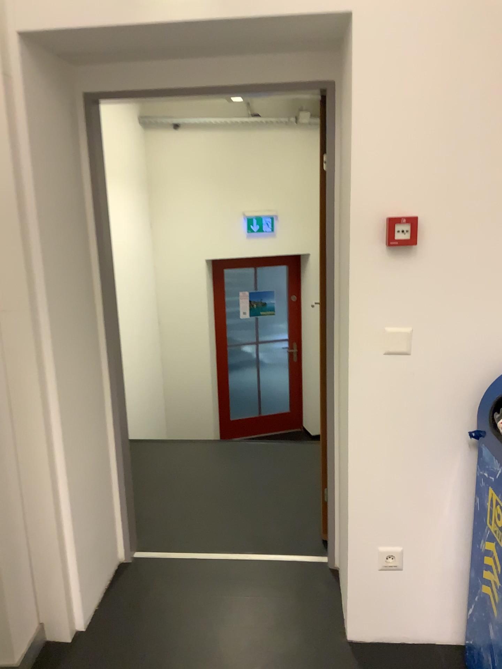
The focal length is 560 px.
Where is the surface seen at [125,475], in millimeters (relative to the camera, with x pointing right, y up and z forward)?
(-576, -688, 2576)

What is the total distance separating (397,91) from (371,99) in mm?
77

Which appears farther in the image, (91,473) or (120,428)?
(120,428)

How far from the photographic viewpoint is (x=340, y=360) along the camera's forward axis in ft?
7.27

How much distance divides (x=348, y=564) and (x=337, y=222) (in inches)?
50.6

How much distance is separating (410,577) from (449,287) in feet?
3.41

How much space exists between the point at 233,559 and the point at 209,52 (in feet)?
6.92

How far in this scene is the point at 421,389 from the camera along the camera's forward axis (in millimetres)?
1819

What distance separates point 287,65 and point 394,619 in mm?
2042

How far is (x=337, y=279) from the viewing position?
2178 mm

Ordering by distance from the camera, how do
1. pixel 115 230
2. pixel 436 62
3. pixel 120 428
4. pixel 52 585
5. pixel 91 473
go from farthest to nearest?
pixel 115 230 > pixel 120 428 > pixel 91 473 > pixel 52 585 > pixel 436 62

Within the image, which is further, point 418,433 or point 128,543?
point 128,543

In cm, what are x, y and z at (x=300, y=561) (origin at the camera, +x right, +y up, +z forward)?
(23, -105, 249)

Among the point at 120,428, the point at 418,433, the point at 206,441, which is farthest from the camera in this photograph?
the point at 206,441

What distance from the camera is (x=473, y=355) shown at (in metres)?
1.78

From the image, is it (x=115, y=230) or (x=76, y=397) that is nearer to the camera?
(x=76, y=397)

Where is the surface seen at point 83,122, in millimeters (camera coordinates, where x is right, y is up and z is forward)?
(-632, 777, 2113)

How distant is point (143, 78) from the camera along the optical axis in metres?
2.08

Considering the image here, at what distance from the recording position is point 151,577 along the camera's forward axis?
2418 millimetres

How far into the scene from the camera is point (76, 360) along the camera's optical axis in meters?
2.09

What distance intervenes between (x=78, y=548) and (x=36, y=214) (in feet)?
4.06

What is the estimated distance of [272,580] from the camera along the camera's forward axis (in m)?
2.38

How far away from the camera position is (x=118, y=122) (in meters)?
4.98
